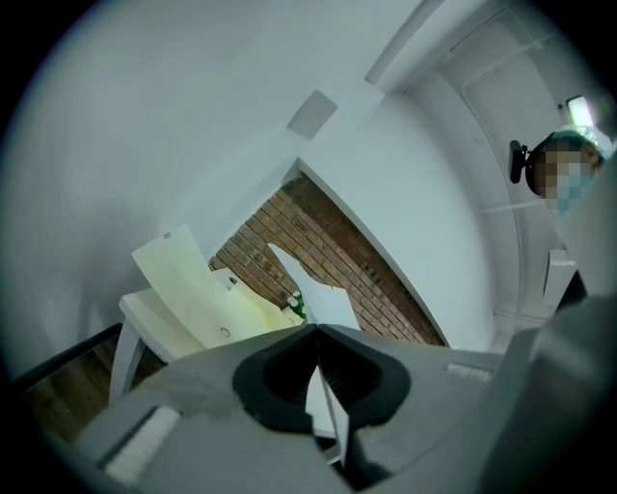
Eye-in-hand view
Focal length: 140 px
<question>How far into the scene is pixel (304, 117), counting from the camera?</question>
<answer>545 mm or so.</answer>
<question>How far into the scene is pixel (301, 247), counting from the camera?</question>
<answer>801 mm or so.</answer>
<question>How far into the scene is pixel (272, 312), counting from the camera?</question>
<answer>577 mm or so.</answer>
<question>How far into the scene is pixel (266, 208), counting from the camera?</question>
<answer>756 mm or so.</answer>
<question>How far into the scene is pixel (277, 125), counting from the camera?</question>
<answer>529 mm or so.</answer>
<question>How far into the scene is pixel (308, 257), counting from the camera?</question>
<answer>809 mm or so.</answer>
